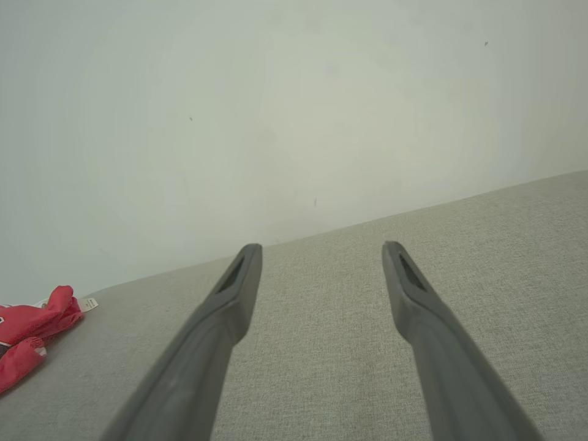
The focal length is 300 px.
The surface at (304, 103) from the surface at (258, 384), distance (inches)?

20.0

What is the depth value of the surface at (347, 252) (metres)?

0.391

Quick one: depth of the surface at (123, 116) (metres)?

0.689

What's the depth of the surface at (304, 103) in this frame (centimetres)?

59.5

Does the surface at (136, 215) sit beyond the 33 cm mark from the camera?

Yes

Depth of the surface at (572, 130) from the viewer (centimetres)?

49.2

